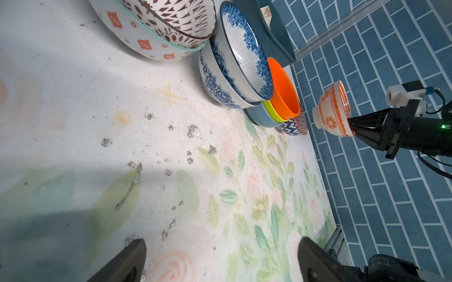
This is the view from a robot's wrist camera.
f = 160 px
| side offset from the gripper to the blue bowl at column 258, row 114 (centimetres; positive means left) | -7 |
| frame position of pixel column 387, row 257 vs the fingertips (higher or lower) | lower |
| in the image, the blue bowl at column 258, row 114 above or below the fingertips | above |
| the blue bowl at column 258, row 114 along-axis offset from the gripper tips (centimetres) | 22 |
